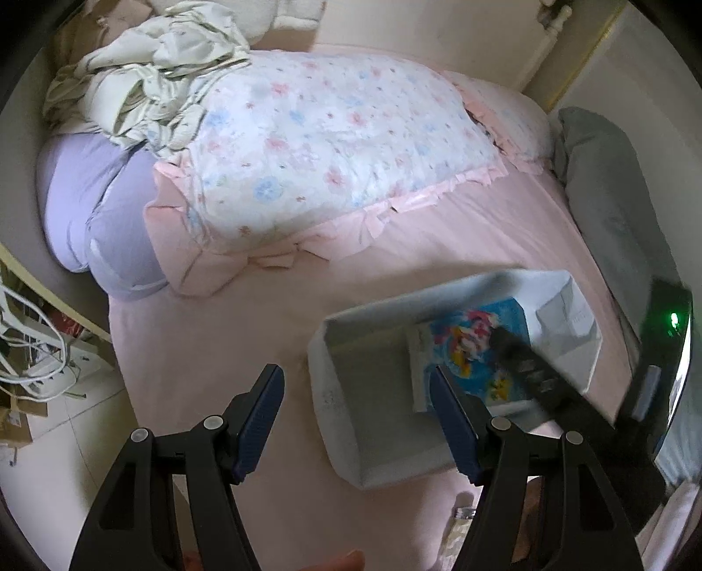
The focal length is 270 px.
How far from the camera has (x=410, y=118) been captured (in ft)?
1.176

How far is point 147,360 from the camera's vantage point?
0.625 feet

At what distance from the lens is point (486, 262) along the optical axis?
354mm

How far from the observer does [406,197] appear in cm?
34.8

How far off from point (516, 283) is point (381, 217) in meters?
0.180

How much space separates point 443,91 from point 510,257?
0.355 metres

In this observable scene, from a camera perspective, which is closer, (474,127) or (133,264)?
(133,264)

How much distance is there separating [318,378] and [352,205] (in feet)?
0.701

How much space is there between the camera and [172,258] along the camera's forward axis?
0.191 metres

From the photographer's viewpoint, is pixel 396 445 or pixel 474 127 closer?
pixel 396 445

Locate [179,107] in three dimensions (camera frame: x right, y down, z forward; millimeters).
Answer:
(-193, -209, 190)

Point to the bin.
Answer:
(338, 369)

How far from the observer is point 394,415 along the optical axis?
0.230 meters

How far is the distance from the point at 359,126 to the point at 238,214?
225 mm

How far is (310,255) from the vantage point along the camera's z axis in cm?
28.0

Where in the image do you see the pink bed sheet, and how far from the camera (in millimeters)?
(219, 351), 216 millimeters

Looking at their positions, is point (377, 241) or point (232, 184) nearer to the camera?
point (232, 184)

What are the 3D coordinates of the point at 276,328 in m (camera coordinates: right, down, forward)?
(-0.073, 0.026, 0.240)

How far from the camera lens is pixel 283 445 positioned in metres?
0.199
